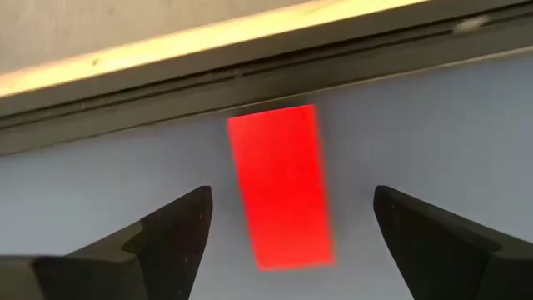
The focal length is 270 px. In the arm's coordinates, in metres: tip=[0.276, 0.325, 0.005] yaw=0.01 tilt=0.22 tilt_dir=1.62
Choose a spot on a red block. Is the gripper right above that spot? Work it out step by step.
Red block: pixel (275, 141)
Spot straight below the gripper: (293, 199)
Error right in the image ≈ -0.008 m
Error up in the image ≈ 0.025 m
Image right, in the arm's axes = (cos(yaw), sin(yaw)) = (cos(0.01), sin(0.01)) = (1.000, 0.010)
Image up, in the arm's axes = (-sin(yaw), cos(yaw)) = (-0.010, 1.000)
Move = error right × image right + error up × image up = -0.008 × (1.000, 0.010) + 0.025 × (-0.010, 1.000) = (-0.008, 0.025) m
New position = tip + move = (0.276, 0.325) + (-0.008, 0.025) = (0.268, 0.350) m
Distance to move = √((-0.008)² + 0.025²) = 0.026 m
Lined up (within 0.02 m)? 0.026 ≥ 0.02, so no
